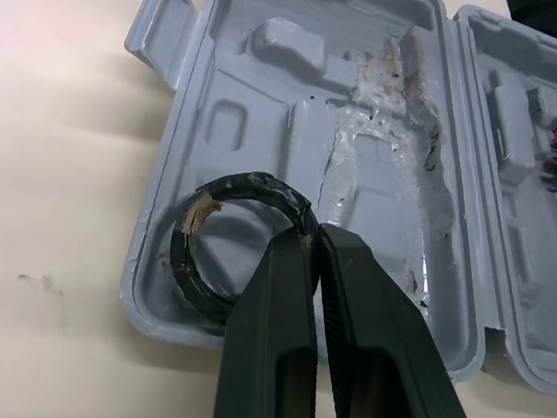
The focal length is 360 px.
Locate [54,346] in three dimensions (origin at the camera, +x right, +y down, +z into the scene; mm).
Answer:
(-72, 44, 116)

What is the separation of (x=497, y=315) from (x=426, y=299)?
26 mm

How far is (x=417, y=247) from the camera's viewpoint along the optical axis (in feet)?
0.498

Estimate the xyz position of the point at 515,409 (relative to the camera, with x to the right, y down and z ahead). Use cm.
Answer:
(9.3, 7.8, 13.8)

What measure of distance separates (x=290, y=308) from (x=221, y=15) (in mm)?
146

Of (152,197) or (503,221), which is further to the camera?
(503,221)

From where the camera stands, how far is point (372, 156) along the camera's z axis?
0.163 m

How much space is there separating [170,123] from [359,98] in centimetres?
9.2

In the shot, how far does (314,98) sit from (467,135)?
72mm

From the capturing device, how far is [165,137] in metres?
0.118

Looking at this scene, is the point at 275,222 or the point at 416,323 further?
the point at 275,222

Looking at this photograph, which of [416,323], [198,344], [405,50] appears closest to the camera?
[416,323]

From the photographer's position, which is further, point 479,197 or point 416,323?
point 479,197

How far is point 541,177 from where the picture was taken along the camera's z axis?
19.2 centimetres

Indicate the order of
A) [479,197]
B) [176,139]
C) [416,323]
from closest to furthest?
1. [416,323]
2. [176,139]
3. [479,197]

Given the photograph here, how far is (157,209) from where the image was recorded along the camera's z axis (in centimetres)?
10.9

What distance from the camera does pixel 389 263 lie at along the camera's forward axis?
0.144 metres

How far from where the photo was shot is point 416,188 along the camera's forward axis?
0.535 ft

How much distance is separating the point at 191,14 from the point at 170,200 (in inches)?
2.99

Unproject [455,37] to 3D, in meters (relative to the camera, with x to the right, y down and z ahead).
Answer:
(0.092, -0.090, 0.185)

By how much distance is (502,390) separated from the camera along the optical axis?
0.140m

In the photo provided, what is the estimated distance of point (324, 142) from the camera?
147 millimetres

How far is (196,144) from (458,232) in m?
0.109
